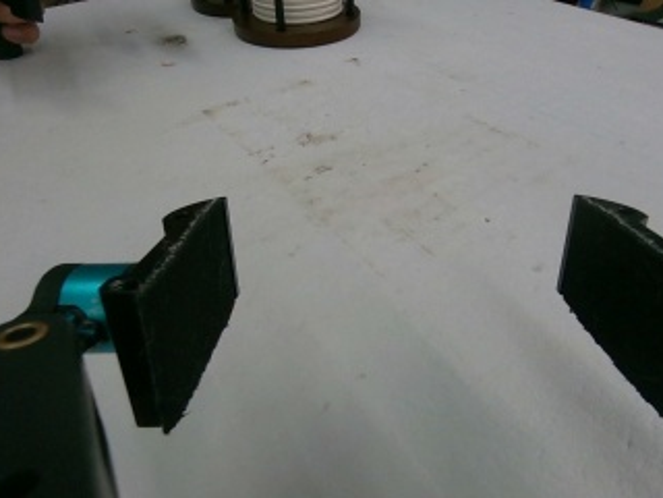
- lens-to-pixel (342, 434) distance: 12.2 cm
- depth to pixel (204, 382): 13.8 cm
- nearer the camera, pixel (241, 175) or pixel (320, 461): pixel (320, 461)
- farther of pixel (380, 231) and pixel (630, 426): pixel (380, 231)
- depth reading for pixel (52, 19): 43.1 cm
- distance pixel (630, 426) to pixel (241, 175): 18.4 cm
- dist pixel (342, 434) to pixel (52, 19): 48.2 cm
